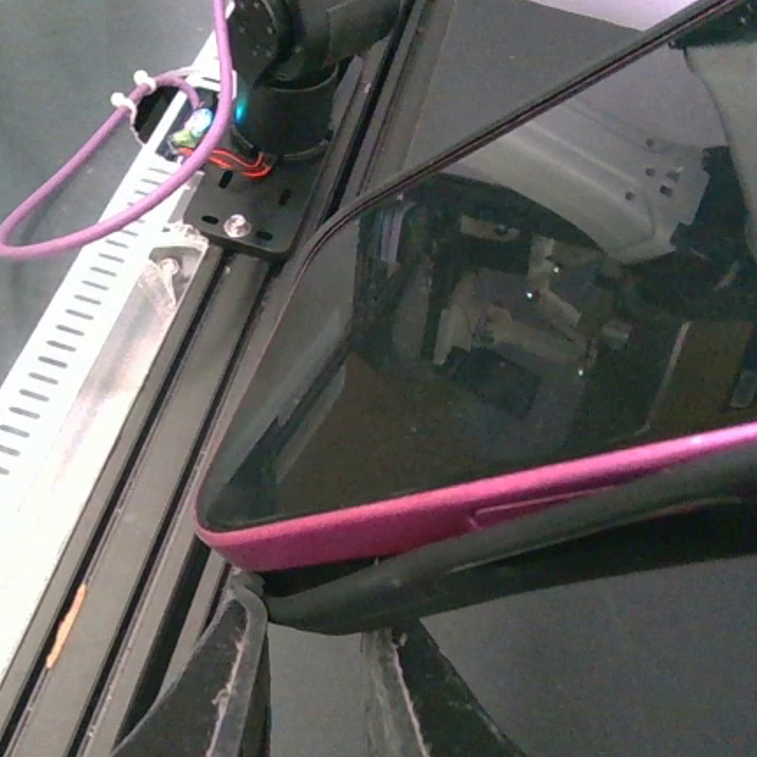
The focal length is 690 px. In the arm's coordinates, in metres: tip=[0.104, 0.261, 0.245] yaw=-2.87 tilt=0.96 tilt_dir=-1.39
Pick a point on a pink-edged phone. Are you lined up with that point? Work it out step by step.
Pink-edged phone: at (617, 295)
Going straight down, the gripper lands at: (316, 634)
Error right in the picture ≈ 0.035 m
Error up in the picture ≈ 0.038 m
Picture right, in the arm's axes = (cos(yaw), sin(yaw)) = (cos(-2.87), sin(-2.87)) = (-0.963, -0.268)
Picture up, in the arm's axes = (-sin(yaw), cos(yaw)) = (0.268, -0.963)
Move = error right × picture right + error up × picture up = 0.035 × (-0.963, -0.268) + 0.038 × (0.268, -0.963) = (-0.024, -0.046) m
Target = tip + move = (0.104, 0.261) + (-0.024, -0.046) = (0.080, 0.215) m
Distance to move = √((-0.024)² + (-0.046)²) = 0.052 m
Lined up (within 0.02 m)? 0.052 ≥ 0.02, so no
